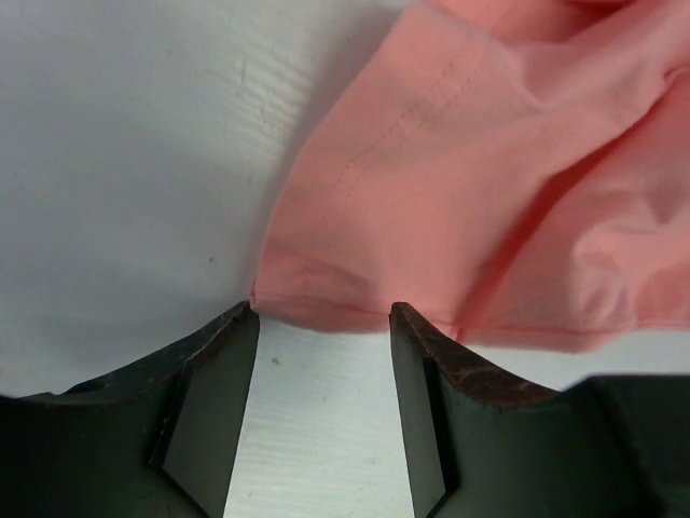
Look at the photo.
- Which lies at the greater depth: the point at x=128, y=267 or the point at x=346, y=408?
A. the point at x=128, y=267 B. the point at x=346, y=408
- B
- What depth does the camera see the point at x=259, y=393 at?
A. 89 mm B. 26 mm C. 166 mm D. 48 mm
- C
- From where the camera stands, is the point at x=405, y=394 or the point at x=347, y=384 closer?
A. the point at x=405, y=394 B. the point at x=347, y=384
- A
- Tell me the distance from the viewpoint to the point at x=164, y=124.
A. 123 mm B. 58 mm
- A
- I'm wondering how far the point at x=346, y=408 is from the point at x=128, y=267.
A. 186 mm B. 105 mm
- B
